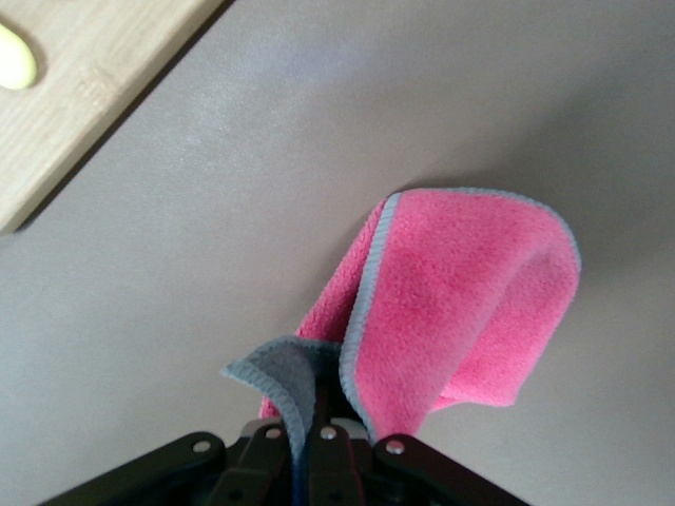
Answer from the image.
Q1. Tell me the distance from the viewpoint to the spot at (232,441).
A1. 25.8 cm

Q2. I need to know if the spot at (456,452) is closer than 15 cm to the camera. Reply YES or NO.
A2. NO

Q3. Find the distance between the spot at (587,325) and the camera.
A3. 21.5 cm

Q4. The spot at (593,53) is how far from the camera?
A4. 16.9 cm

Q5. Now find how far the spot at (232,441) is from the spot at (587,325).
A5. 22.0 cm

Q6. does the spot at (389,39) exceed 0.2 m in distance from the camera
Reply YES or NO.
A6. NO

